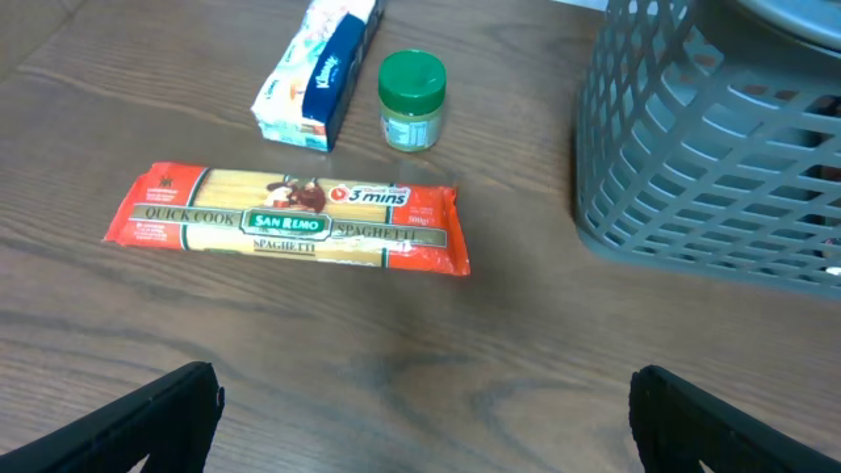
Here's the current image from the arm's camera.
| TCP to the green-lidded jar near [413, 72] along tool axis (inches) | 14.1 |
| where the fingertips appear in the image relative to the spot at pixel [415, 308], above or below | below |
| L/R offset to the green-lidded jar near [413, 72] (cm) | 1.1 to the left |
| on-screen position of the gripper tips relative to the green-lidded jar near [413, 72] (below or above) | below |
